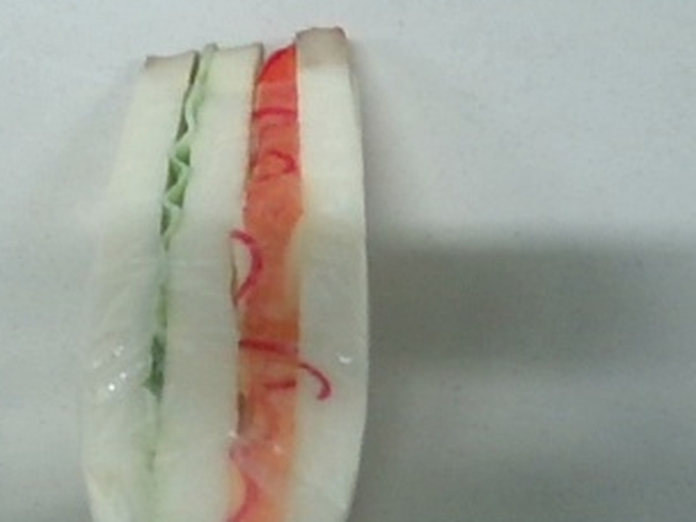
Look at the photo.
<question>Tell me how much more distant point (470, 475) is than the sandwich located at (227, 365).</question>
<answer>0.087 m.</answer>
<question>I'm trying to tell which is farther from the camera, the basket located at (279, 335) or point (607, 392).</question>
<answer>This photo doesn't show any basket.</answer>
